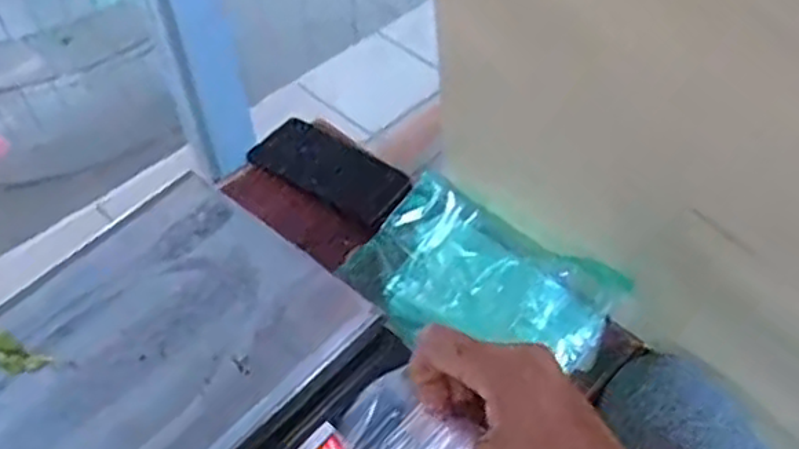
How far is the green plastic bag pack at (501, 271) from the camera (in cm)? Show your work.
Opposite edges: (370, 239), (594, 359)
Physical span across the view ≈ 23.2 cm
Apparent span = √((594 - 370)² + (359 - 239)²) = 254 px
Focal length ≈ 810 px
Distance from the camera = focal length · physical span / apparent span = 810 · 23.2 / 254 = 74.0 cm
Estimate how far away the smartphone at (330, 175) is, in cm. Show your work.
Opposite edges: (269, 134), (396, 207)
Physical span across the view ≈ 15.2 cm
Apparent span = √((396 - 269)² + (207 - 134)²) = 146 px
Distance from the camera = focal length · physical span / apparent span = 810 · 15.2 / 146 = 84.3 cm
